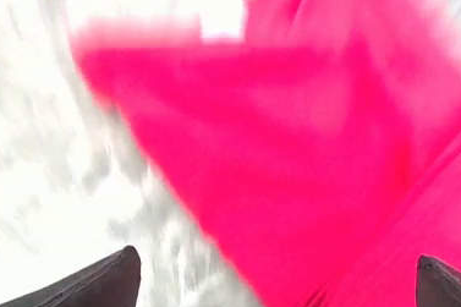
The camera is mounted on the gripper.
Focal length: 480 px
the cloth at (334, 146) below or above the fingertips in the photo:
above
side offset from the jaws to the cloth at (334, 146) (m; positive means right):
+0.03
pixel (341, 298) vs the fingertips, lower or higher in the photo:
lower
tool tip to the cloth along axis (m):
0.14
